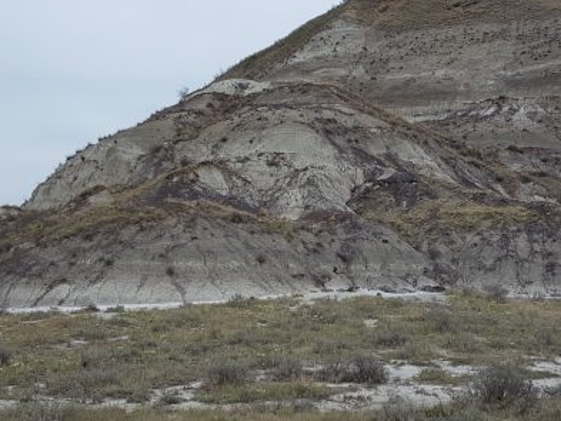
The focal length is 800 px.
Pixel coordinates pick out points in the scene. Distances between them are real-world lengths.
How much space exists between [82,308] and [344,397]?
646 inches

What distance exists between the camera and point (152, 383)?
15.5 m

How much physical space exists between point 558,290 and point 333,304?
1121cm

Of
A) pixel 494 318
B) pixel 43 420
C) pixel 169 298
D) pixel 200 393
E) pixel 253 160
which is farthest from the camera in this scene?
pixel 253 160

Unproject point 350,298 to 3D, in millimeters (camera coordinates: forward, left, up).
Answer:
(30528, -2666, -3360)

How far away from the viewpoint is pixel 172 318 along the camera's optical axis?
82.5ft

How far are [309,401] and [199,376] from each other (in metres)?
3.45

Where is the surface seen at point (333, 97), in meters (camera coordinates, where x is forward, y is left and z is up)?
(52.17, -3.47, 7.40)

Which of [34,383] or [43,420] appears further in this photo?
[34,383]

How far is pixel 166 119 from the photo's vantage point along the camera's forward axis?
5626 cm

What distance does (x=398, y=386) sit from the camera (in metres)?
15.3

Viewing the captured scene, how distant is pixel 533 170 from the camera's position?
6263 cm

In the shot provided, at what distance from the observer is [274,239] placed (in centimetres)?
3515

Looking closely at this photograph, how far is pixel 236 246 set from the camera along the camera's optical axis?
1324 inches

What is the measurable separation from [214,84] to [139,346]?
4816 cm

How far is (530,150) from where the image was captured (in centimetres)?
6595

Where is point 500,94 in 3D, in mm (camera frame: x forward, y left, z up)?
(73409, -20291, 10680)

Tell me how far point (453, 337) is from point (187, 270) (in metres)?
13.4

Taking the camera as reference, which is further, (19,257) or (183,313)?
(19,257)

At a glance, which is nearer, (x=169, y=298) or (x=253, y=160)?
(x=169, y=298)

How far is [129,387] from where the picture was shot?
14979mm

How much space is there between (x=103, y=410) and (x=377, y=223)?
26.3m

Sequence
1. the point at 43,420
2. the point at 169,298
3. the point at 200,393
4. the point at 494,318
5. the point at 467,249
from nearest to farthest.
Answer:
the point at 43,420, the point at 200,393, the point at 494,318, the point at 169,298, the point at 467,249
